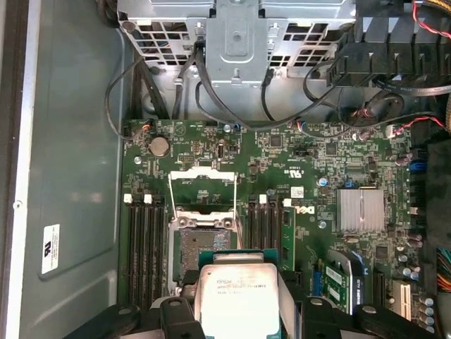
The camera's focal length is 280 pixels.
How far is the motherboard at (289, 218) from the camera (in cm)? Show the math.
Real size ~ 30.0 cm
Opposite edges: (121, 211), (410, 223)
Size in the image = sqrt((410 - 121)**2 + (223 - 211)**2) = 289 px
Depth = focal length * real size / size in the image = 280 * 30.0 / 289 = 29.1 cm
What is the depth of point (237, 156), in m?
0.296
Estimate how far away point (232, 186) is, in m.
0.294
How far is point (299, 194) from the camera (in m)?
0.291
